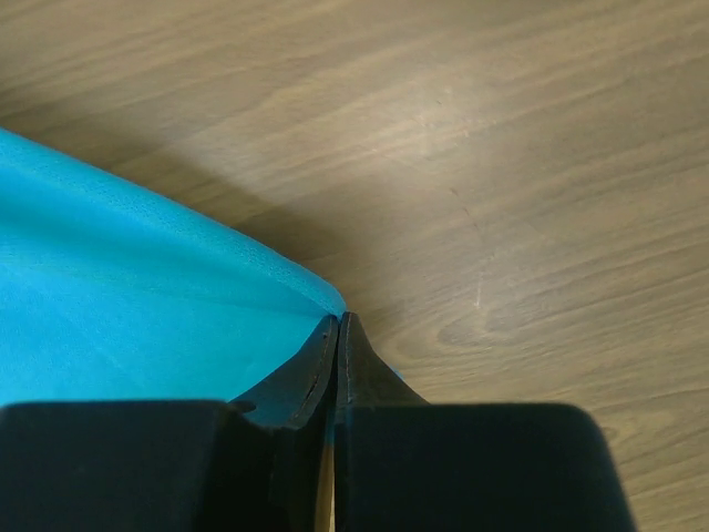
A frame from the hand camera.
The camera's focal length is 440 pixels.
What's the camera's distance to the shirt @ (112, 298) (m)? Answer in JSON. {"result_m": 0.200}
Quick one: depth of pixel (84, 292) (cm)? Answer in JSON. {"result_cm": 19.9}
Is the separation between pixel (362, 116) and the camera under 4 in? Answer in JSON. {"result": false}
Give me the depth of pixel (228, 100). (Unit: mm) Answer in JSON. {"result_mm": 191}
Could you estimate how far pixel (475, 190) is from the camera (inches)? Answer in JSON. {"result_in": 7.8}
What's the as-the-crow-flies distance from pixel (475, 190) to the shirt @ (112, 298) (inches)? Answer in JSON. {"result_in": 6.8}
